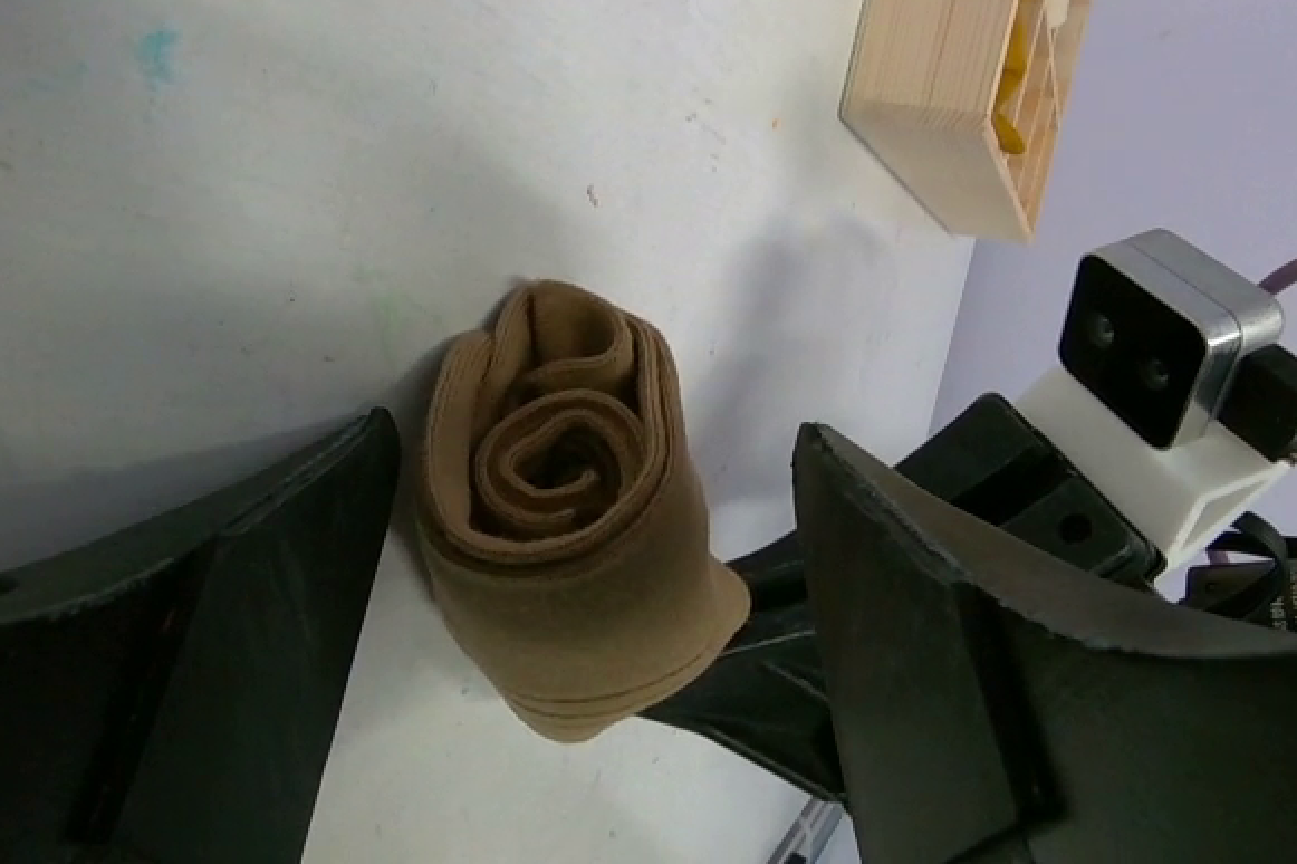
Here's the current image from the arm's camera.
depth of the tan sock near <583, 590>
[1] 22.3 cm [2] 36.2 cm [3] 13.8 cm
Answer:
[3]
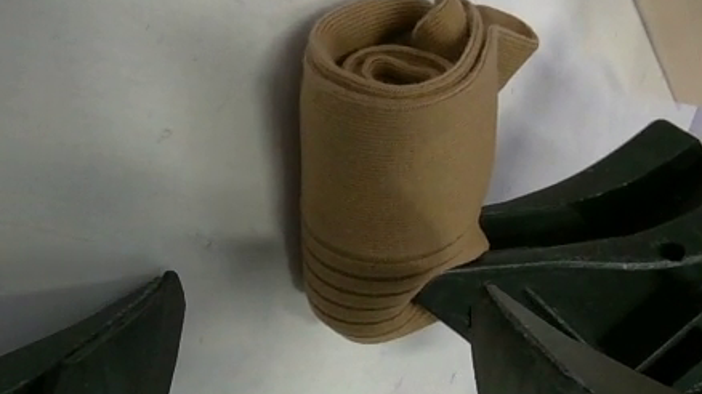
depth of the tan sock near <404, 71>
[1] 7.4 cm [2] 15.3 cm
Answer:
[2]
